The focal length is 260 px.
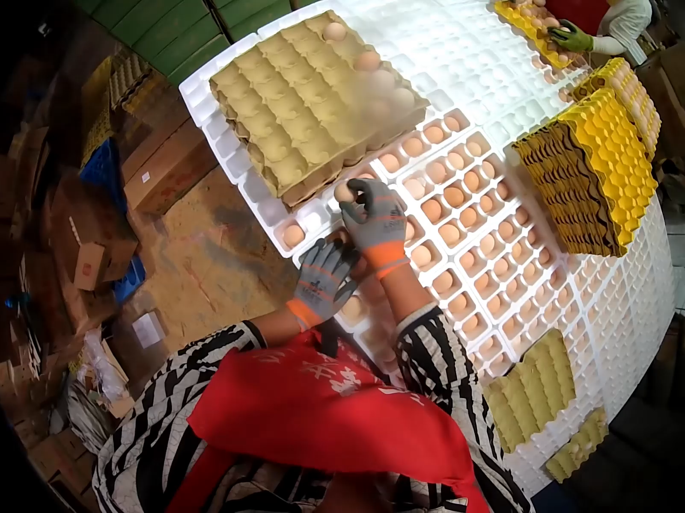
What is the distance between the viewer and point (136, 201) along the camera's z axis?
1.028 m

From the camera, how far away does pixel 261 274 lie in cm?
135.0

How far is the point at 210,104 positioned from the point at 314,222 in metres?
0.387

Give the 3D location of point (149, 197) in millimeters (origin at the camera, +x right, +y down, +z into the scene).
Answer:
(-1023, -290, 1077)

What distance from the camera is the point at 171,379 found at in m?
0.231

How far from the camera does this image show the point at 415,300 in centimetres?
35.7

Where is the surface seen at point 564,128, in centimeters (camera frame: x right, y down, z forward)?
(36.3, -21.5, 27.9)

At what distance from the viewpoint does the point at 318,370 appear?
0.286 meters

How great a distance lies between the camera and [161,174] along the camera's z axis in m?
1.029

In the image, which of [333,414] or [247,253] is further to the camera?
[247,253]

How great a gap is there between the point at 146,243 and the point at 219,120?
1.291m

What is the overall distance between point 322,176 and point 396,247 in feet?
0.544

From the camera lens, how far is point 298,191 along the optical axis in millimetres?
415

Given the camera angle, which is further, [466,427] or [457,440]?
[466,427]

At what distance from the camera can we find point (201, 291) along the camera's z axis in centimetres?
133.9

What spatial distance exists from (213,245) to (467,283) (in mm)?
1297

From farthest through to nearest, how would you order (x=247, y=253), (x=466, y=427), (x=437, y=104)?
1. (x=247, y=253)
2. (x=437, y=104)
3. (x=466, y=427)

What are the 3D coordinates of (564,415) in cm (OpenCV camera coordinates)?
(68.5, 52.9, 48.9)

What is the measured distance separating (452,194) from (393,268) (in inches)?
9.88

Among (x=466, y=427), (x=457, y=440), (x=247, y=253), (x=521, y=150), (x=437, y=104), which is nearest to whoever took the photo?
(x=457, y=440)

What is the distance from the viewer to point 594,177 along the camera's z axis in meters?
0.272

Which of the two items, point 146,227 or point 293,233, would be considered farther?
point 146,227

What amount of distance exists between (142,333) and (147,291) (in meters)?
0.280
